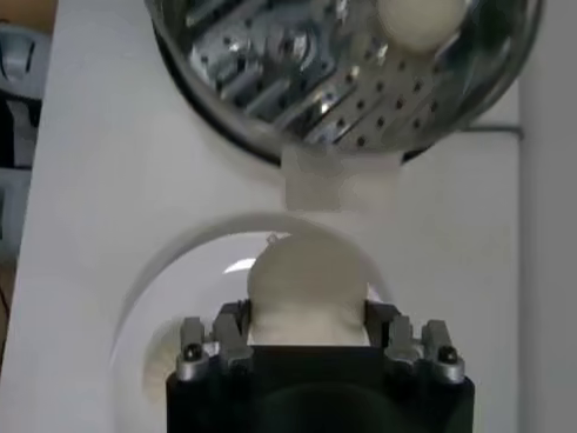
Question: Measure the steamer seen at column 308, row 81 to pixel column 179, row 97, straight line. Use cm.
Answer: 20.3 centimetres

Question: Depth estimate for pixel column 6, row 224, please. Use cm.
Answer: 88.9 centimetres

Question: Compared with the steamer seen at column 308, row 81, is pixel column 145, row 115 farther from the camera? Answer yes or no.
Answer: Yes

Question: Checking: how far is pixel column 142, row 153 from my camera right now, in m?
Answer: 0.449 metres

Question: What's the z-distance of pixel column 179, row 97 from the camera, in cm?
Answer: 46.2 centimetres

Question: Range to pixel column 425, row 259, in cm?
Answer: 48.0 centimetres

